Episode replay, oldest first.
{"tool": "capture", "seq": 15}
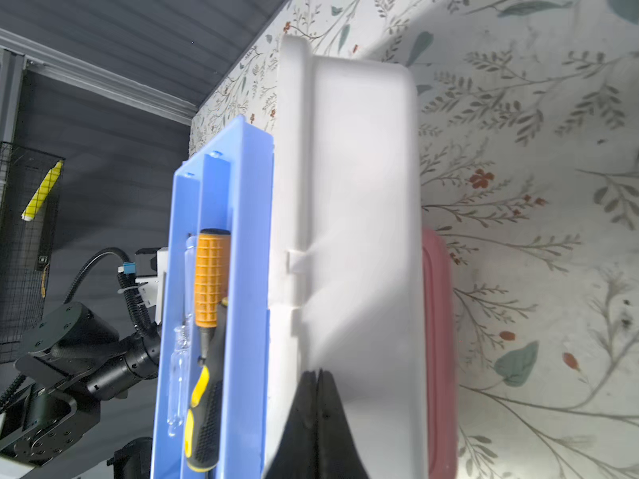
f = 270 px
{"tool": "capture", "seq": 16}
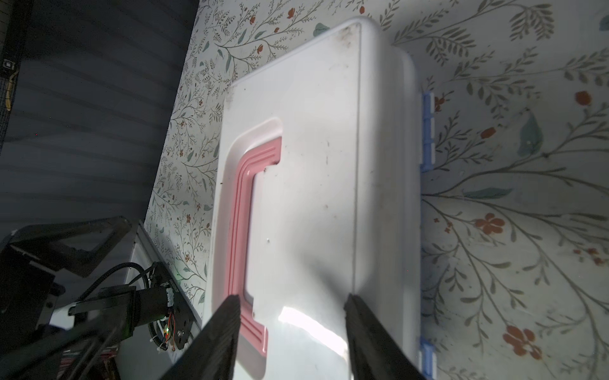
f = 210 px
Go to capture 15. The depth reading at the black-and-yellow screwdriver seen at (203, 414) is 7.3 inches.
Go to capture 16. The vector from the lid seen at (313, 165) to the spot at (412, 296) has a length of 3.4 inches.
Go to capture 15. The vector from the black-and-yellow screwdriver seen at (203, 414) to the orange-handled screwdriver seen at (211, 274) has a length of 3.5 inches.
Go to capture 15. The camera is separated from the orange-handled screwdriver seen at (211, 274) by 7.5 inches.
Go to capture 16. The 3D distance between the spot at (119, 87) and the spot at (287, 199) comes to 25.6 inches.
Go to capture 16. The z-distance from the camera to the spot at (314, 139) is 4.7 inches.
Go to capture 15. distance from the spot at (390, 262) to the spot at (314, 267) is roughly 1.1 inches
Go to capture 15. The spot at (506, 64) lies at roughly 7.5 inches from the camera.
